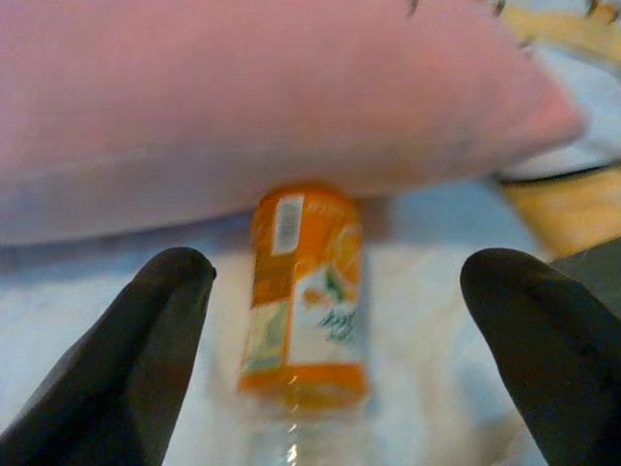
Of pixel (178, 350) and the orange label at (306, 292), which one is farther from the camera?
The orange label at (306, 292)
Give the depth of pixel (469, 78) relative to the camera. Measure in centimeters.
15.4 centimeters
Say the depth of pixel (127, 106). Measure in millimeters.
143 millimeters
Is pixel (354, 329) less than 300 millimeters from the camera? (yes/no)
Yes
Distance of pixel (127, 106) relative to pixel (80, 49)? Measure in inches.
1.0 inches
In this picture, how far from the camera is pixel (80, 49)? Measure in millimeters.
142 millimeters
